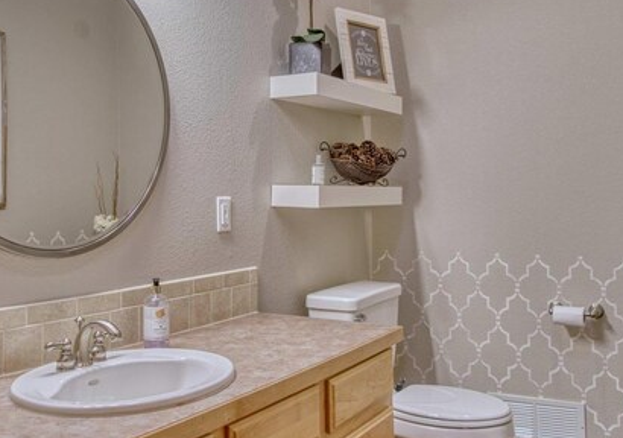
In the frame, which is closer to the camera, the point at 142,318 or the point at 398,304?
the point at 142,318

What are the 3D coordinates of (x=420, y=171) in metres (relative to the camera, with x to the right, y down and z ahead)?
(0.49, -0.22, 2.90)

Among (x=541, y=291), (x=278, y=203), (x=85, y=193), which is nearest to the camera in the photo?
(x=85, y=193)

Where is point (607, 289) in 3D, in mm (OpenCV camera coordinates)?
(1161, 276, 2562)

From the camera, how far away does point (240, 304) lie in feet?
6.85

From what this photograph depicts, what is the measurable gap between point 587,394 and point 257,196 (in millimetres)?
1546

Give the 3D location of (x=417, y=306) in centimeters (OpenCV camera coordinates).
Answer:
(47, 39, 292)

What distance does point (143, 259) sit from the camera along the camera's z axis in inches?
69.6

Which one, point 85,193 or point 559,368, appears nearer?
point 85,193

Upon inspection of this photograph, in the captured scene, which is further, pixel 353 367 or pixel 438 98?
pixel 438 98

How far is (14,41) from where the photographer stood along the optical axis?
4.71ft

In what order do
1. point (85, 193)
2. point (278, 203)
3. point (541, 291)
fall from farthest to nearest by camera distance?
point (541, 291), point (278, 203), point (85, 193)

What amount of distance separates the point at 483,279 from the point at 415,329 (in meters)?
0.39

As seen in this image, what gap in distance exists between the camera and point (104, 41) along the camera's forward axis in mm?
1636

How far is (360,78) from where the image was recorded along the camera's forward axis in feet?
8.44

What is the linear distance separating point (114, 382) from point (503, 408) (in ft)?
4.58

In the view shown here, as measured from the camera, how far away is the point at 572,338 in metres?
2.62

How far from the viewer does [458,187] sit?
2.82 m

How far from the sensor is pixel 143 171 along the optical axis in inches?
68.2

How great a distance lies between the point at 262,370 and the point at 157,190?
2.11 feet

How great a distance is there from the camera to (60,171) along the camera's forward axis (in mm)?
1531

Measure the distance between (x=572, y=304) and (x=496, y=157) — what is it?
67 centimetres

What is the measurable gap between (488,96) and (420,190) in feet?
1.65
